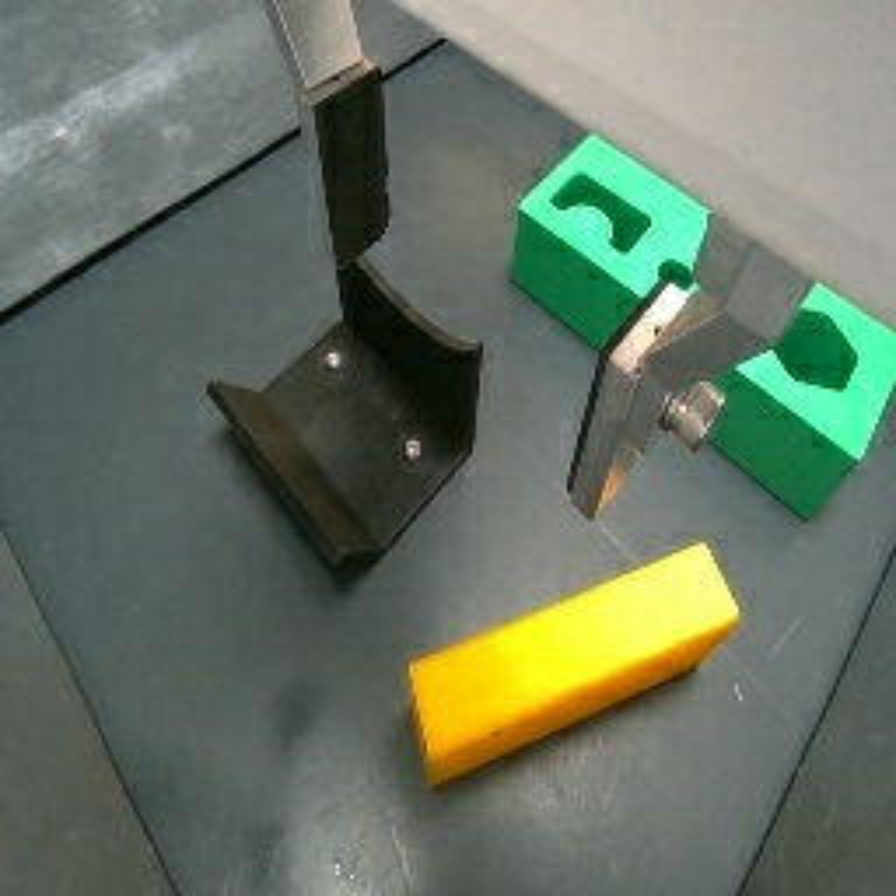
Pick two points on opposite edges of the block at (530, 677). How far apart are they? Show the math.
Actual size ≈ 15.1 cm
Edge pixels: (417, 726), (729, 592)
Size in pixels = √((729 - 417)² + (726 - 592)²) = 340 px
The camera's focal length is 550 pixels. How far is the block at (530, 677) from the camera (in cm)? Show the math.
Depth = focal length · actual size / size in pixels = 550 · 15.1 / 340 = 24.4 cm
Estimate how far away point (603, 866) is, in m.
0.248
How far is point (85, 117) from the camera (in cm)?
40.6
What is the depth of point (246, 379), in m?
0.369
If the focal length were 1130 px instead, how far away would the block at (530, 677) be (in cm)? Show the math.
Depth = focal length · actual size / size in pixels = 1130 · 15.1 / 340 = 50.2 cm
